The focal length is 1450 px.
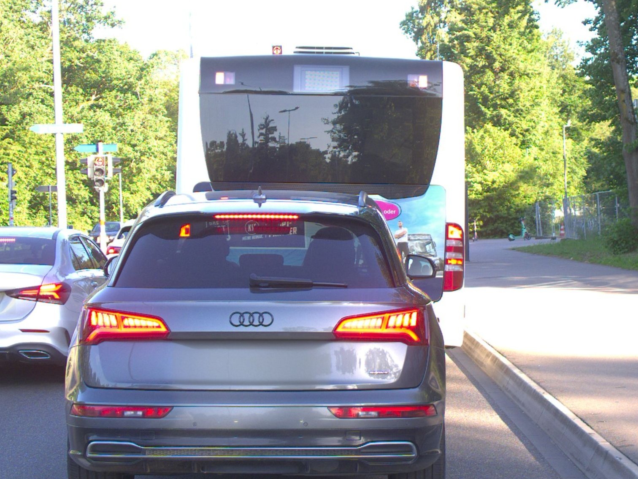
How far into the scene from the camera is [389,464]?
6.61m

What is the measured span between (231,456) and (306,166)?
6.11 metres

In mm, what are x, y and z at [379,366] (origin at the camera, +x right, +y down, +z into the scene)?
(279, 574, 6602)

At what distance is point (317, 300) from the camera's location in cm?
664

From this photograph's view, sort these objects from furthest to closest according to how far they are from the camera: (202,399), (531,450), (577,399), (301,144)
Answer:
1. (301,144)
2. (577,399)
3. (531,450)
4. (202,399)

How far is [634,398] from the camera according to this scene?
1052 cm

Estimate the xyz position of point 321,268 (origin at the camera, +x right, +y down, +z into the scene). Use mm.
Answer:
(10, 131, 6737)

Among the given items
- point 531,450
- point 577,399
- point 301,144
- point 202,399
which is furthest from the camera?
point 301,144

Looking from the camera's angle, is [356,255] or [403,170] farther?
[403,170]

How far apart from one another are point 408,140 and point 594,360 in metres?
2.76

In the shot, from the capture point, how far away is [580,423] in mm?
9558

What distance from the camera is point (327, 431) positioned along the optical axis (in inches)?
256

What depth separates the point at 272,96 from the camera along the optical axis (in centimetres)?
1235

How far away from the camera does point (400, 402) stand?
656cm

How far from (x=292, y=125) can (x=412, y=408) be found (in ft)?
19.4

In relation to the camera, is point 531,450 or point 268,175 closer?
point 531,450

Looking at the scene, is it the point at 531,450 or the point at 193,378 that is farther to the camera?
the point at 531,450

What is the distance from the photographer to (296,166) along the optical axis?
40.5 feet

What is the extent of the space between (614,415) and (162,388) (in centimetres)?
427

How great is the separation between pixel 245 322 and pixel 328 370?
44cm

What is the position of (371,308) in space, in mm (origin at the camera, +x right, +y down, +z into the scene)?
(243, 317, 6651)

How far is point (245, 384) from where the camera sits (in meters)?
6.58

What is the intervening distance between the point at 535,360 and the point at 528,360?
6 cm
